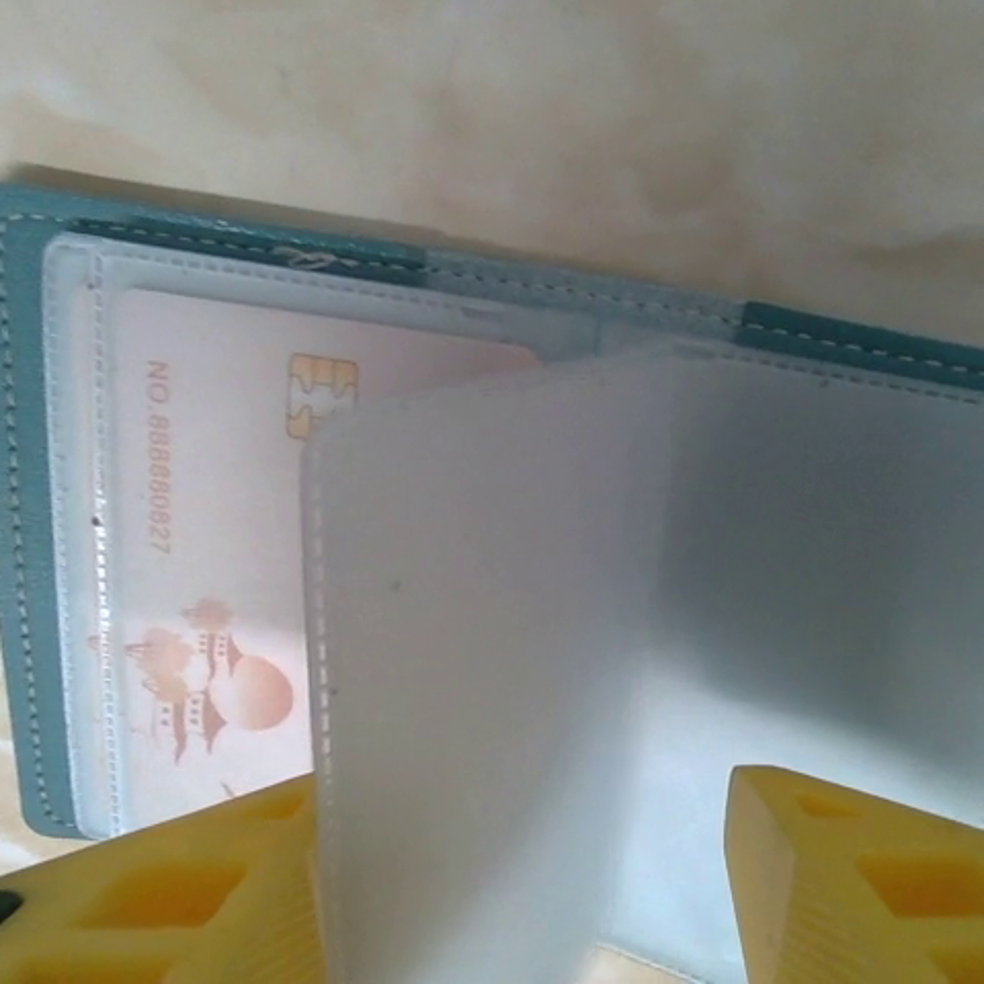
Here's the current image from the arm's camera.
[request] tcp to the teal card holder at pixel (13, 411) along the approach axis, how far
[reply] 0.036 meters.
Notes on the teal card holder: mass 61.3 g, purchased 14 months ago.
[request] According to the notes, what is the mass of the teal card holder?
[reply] The teal card holder has a mass of 61.3 g.
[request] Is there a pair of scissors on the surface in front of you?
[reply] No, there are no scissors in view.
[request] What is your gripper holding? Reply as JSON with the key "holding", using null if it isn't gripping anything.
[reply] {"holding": null}
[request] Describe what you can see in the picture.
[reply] An open teal card holder with clear plastic sleeves, one of them holding a pale card, lies on a beige mottled surface, with two yellow gripper jaws at the bottom.
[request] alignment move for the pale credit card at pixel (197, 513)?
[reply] Left 0.048 meters, up 0.023 meters.
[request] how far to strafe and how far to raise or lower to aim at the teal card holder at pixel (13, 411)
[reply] Left 0.073 meters, up 0.036 meters.
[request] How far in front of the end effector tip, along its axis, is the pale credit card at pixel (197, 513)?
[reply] 0.029 meters.
